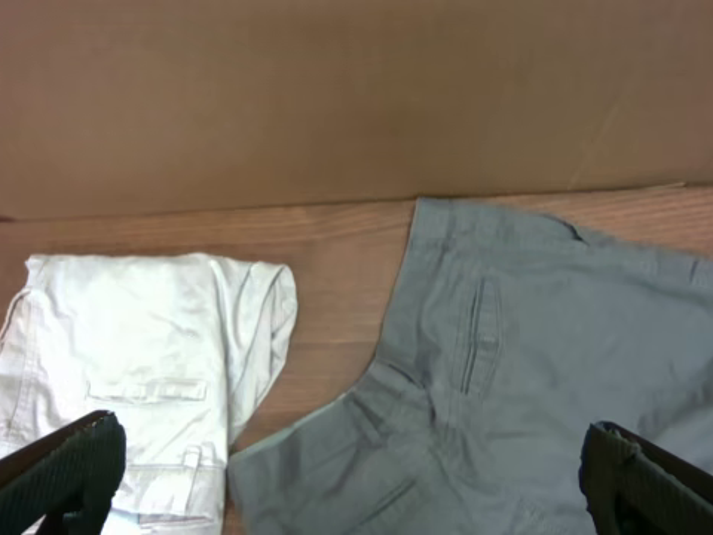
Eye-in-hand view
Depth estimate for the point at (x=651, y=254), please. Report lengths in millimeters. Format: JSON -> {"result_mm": 507}
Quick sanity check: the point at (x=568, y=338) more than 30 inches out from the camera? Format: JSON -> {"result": false}
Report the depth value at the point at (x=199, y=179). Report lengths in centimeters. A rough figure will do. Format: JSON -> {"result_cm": 52}
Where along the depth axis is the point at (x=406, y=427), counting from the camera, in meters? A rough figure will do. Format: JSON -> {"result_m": 0.46}
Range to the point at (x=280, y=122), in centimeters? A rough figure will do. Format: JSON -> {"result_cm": 43}
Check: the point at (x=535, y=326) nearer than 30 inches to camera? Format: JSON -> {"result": true}
